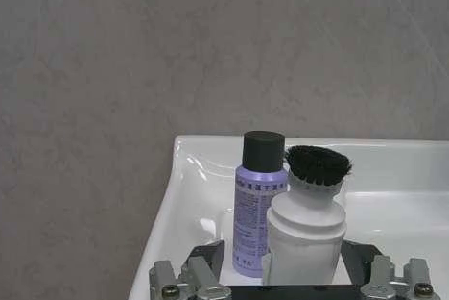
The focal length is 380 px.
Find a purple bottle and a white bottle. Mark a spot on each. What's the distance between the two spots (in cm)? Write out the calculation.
Purple bottle: pixel (259, 175), depth ≈ 29.8 cm
White bottle: pixel (306, 222), depth ≈ 17.2 cm
Difference in the image plane ≈ 3.0 cm
Depth difference = 29.8 - 17.2 = 12.6 cm
Distance = √(difference in the image plane² + depth difference²) = √(3.0² + 12.6²) = 13.0 cm
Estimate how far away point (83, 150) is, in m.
0.475
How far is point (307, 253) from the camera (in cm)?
17.5
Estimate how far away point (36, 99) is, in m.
0.449
